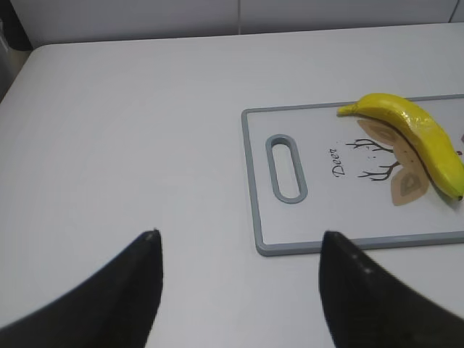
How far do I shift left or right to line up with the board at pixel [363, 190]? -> 14.6 centimetres right
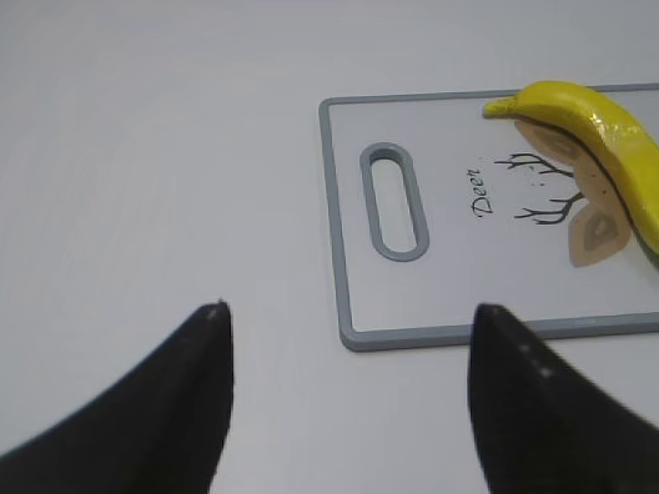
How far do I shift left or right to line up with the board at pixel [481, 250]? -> 9.2 centimetres right
